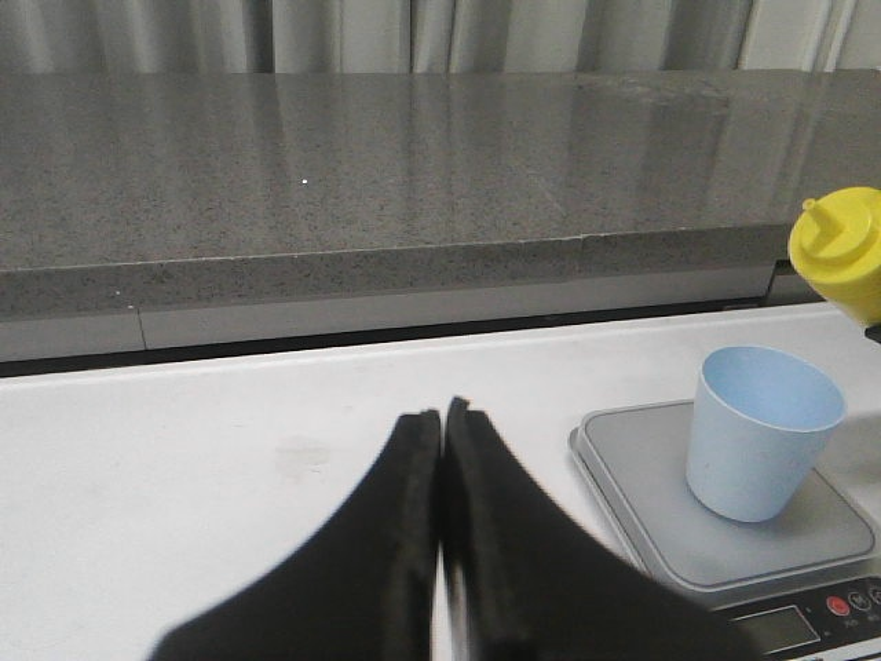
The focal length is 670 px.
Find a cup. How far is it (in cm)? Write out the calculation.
Position in the image: (760, 448)
Edge pixels: (713, 510), (791, 354)
Apparent span = √((791 - 713)² + (510 - 354)²) = 174 px
True span ≈ 10.1 cm
Depth = focal length · true span / apparent span = 670 · 10.1 / 174 = 38.9 cm
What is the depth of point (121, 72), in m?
1.019
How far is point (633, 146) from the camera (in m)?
0.801
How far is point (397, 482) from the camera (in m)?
0.094
